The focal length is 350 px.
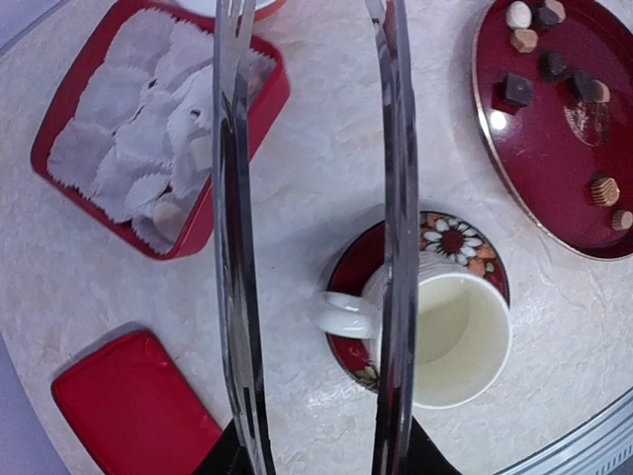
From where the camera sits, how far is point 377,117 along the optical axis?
282 millimetres

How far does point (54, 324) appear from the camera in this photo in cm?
29.9

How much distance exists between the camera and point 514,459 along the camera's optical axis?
0.288 meters

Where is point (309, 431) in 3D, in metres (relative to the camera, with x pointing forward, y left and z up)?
(0.293, 0.008, -0.181)

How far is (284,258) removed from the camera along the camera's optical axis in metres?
0.288

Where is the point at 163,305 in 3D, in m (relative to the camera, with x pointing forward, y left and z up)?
(0.293, 0.139, -0.061)

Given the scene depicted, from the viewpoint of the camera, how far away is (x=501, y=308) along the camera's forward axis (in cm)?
19.3

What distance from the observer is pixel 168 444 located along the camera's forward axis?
29.7 cm

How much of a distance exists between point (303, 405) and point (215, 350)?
3.68 inches

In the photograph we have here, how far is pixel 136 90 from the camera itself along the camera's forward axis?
10.94 inches

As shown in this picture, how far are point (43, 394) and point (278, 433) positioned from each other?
0.978 feet

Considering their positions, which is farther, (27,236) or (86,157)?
(27,236)

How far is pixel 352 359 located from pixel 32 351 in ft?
1.213

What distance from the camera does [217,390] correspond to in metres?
0.295

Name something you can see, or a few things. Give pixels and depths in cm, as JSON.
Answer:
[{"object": "red tray", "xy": [544, 178], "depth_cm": 27.5}]

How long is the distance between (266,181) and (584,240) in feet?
1.016

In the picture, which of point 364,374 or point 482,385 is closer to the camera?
point 482,385
